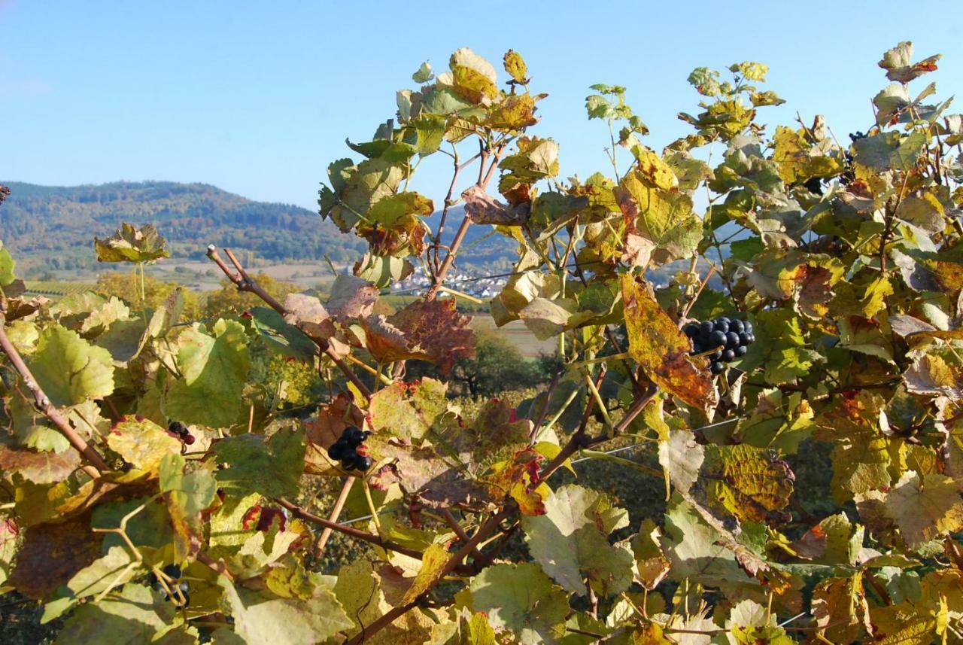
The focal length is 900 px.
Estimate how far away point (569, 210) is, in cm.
85.7
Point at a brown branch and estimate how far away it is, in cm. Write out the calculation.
Position in the image: (281, 308)
Opposite edges: (209, 247), (371, 393)
Apparent size = √((371 - 209)² + (393 - 247)²) = 218 px
Actual size ≈ 18.8 cm
Distance from the camera = focal length × actual size / apparent size = 900 × 18.8 / 218 = 77.6 cm
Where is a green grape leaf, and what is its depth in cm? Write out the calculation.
Position in the image: (580, 541)
Opposite edges: (546, 499), (620, 592)
Apparent size = √((620 - 546)² + (592 - 499)²) = 119 px
Actual size ≈ 10.6 cm
Distance from the camera = focal length × actual size / apparent size = 900 × 10.6 / 119 = 80.2 cm
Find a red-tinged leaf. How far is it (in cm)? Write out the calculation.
Position in the image: (663, 348)
Opposite edges: (622, 278), (705, 408)
Apparent size = √((705 - 622)² + (408 - 278)²) = 154 px
Actual size ≈ 11.9 cm
Distance from the camera = focal length × actual size / apparent size = 900 × 11.9 / 154 = 69.5 cm
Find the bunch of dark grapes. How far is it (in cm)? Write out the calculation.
Position in the image: (721, 340)
Opposite edges: (690, 339), (755, 339)
Apparent size = 755 - 690 = 65 px
Actual size ≈ 6.6 cm
Distance from the camera = focal length × actual size / apparent size = 900 × 6.6 / 65 = 91.4 cm
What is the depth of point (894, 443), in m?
1.063
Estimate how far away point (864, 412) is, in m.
1.074
